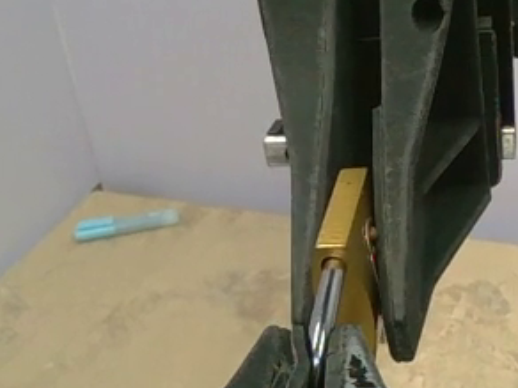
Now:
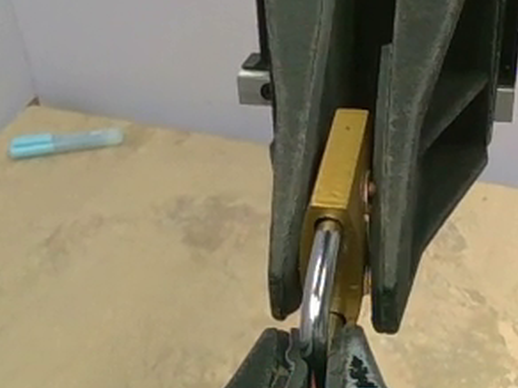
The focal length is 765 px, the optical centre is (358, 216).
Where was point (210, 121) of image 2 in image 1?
[259, 200]
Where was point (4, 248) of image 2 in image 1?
[69, 326]
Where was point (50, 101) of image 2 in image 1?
[112, 187]
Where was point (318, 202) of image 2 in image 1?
moved
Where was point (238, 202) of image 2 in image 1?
[287, 275]
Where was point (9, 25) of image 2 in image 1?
[74, 118]
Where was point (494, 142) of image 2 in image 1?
out of view
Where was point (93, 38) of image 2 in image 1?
[150, 125]
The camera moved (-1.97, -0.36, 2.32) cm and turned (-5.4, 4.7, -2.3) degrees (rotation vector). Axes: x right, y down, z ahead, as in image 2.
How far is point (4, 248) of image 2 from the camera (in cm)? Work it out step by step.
Match in image 1: (69, 326)
Lens distortion: small
Without the rotation = (69, 326) rotated by (5.4, -4.7, 2.3) degrees = (-5, 243)
Disparity in x = -5 - 4 = -9 px, too small to triangulate
Estimated depth ≈ 70.6 cm
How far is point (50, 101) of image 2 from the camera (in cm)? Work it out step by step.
Match in image 1: (112, 187)
Lens distortion: small
Without the rotation = (112, 187) rotated by (5.4, -4.7, 2.3) degrees = (41, 101)
Disparity in x = 41 - 50 = -9 px, too small to triangulate
Estimated depth ≈ 93.2 cm
